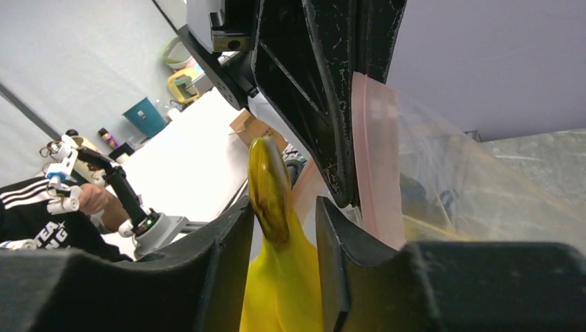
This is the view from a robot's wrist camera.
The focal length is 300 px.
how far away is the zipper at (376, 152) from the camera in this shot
11.0 centimetres.
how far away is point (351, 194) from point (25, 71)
287.5 centimetres.
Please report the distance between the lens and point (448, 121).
58.6 centimetres.
